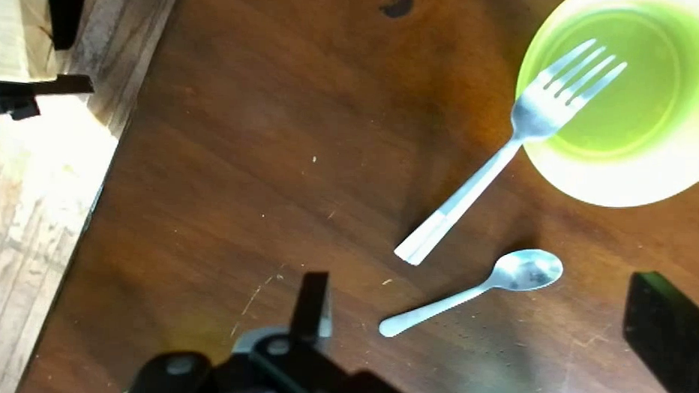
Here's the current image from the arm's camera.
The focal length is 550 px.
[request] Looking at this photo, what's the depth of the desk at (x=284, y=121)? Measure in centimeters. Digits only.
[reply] 36.0
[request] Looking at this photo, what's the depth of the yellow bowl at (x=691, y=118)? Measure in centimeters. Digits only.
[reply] 30.6
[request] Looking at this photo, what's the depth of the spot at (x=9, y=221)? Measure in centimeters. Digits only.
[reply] 130.0
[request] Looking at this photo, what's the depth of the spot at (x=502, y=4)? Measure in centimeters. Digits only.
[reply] 32.2
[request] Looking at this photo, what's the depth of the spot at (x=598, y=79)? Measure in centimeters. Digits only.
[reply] 31.4
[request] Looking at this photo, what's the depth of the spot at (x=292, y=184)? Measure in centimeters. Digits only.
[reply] 37.2
